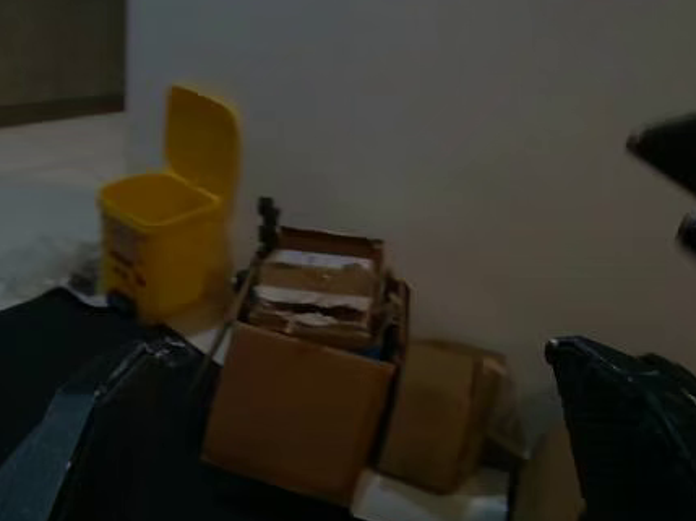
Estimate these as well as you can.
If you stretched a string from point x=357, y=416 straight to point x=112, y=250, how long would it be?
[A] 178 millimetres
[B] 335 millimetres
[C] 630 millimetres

C

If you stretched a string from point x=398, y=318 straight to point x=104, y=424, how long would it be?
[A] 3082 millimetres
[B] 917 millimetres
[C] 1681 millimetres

B

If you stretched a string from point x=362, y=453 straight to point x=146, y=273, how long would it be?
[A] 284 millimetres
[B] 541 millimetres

B

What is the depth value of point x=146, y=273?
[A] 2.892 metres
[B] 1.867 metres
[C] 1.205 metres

C

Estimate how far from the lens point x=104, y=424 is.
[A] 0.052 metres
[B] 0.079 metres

B

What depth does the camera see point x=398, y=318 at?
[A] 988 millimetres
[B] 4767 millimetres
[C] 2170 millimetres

A

